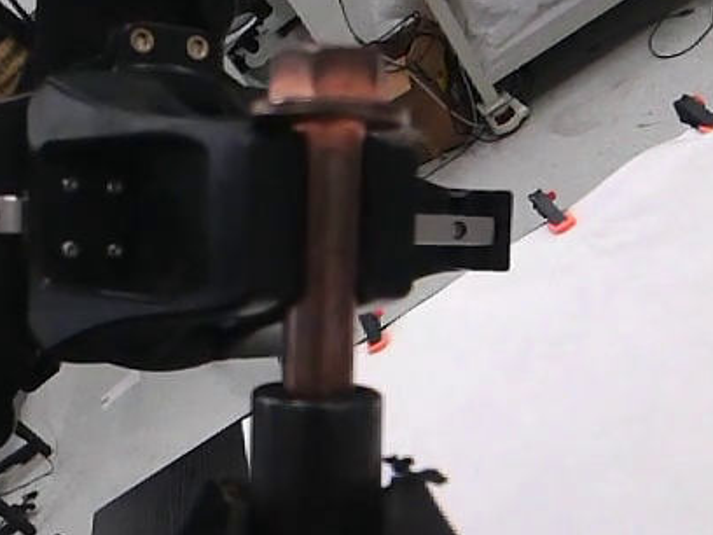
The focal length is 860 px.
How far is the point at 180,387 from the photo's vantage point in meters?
2.318

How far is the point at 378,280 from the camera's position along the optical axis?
11.0cm

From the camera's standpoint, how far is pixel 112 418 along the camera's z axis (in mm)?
2429

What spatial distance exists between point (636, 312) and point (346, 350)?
473mm

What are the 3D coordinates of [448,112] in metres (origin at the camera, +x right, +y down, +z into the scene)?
(0.240, -0.406, 2.275)

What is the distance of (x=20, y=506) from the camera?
2.364 metres

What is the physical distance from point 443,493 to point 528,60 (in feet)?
6.901

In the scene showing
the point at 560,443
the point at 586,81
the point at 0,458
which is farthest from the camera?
the point at 0,458

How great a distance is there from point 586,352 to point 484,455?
0.091 meters

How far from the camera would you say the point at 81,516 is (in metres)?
2.133

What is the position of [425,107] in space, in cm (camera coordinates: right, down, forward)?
(17.9, -41.8, 225.8)

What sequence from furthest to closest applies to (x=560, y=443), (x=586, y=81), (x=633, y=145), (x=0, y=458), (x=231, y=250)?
(x=0, y=458), (x=586, y=81), (x=633, y=145), (x=560, y=443), (x=231, y=250)

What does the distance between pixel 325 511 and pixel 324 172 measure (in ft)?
0.135

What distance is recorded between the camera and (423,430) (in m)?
0.573

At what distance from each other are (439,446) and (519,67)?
6.030 feet

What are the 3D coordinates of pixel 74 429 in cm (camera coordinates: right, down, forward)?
(-84.5, 48.4, 252.3)

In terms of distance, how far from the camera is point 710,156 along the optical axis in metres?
0.618

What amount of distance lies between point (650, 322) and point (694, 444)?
0.321ft

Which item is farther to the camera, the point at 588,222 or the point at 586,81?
the point at 586,81

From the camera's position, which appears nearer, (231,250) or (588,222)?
(231,250)

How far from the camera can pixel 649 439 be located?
1.551 ft

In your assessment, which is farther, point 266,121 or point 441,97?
point 441,97

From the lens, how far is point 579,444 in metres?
0.495
